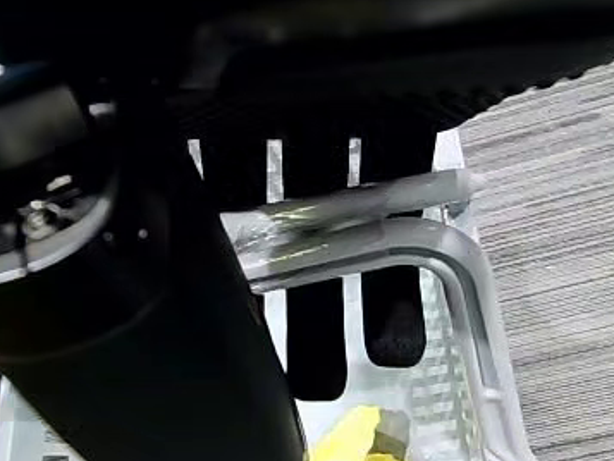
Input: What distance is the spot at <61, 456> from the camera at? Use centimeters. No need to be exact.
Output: 28 cm or so.
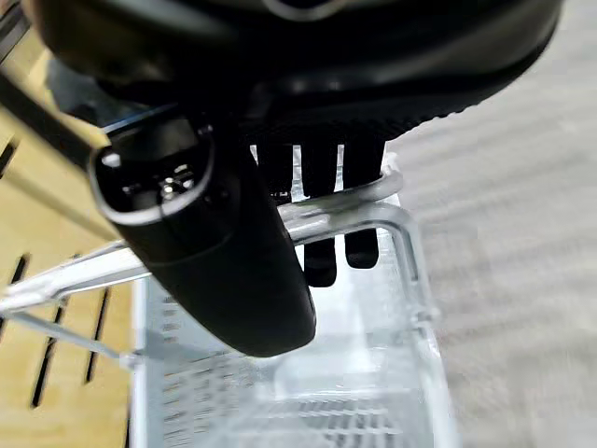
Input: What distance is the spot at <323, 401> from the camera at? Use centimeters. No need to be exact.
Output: 36 cm or so.
